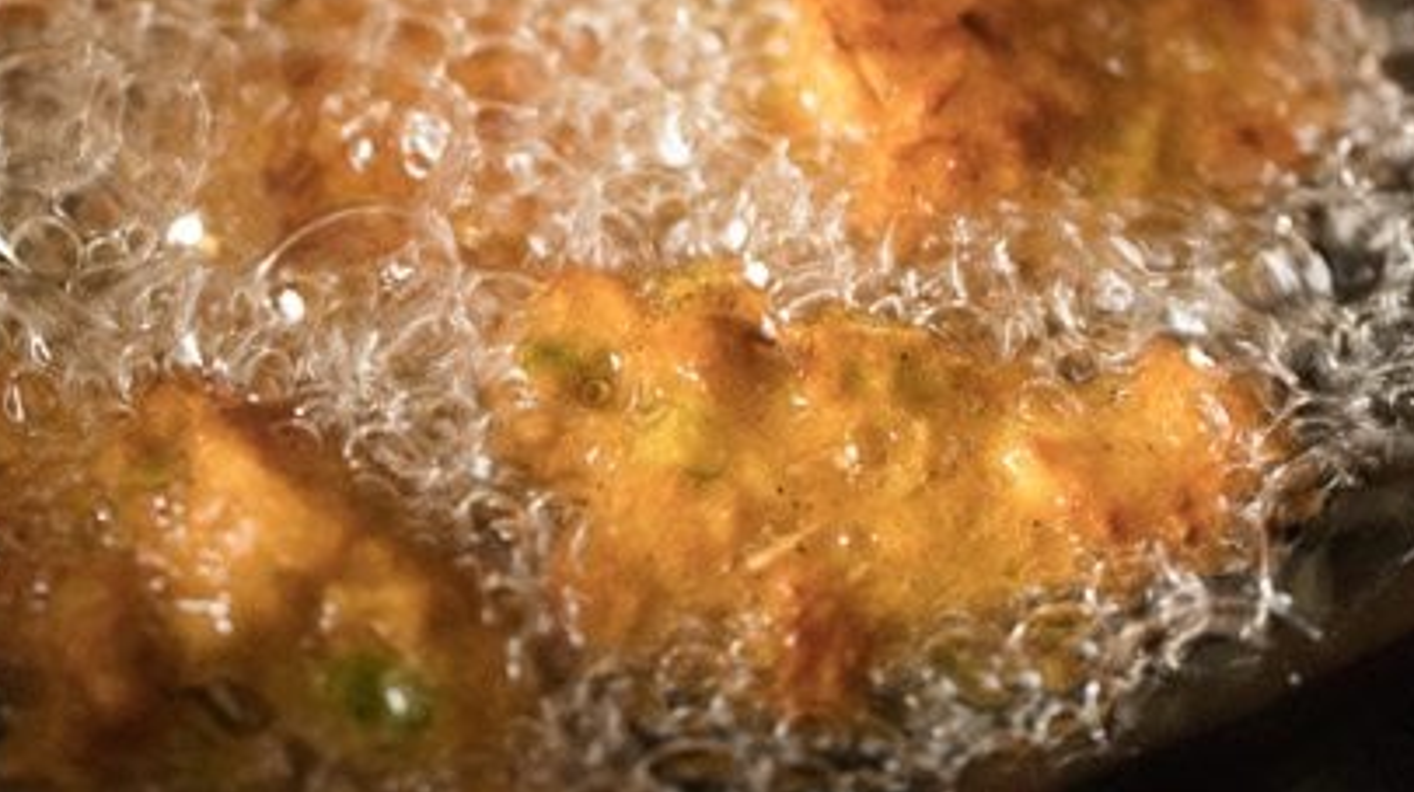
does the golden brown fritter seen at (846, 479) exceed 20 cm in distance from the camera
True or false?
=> true
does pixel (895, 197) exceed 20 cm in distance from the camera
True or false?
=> true
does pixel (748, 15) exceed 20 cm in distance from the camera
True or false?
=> true
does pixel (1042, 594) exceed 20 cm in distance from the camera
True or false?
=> true
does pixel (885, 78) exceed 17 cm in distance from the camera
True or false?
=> true
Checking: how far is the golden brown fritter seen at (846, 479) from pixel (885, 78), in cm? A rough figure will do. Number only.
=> 4
